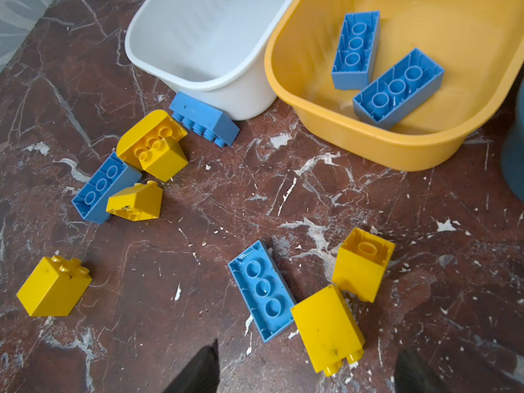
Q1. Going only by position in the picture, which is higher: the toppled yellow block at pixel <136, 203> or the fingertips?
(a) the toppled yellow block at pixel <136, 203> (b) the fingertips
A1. a

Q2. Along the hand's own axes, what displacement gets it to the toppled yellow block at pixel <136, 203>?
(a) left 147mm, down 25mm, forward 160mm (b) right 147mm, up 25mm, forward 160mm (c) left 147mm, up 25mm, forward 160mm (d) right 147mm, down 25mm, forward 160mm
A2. a

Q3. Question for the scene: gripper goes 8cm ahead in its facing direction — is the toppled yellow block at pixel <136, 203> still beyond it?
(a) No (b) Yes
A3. b

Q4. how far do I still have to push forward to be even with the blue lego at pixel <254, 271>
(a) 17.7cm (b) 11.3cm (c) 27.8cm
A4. b

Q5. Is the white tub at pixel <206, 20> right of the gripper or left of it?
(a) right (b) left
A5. b

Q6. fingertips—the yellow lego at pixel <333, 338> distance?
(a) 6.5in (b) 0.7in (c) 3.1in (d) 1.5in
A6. c

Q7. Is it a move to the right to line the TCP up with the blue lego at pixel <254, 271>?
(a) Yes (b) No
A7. b

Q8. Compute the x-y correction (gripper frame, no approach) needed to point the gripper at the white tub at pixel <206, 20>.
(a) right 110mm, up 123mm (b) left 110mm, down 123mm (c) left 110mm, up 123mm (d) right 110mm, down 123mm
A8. c

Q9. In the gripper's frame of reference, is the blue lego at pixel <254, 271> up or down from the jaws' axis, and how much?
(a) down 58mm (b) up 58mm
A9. a

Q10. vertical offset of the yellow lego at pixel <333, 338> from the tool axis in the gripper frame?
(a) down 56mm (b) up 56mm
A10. a

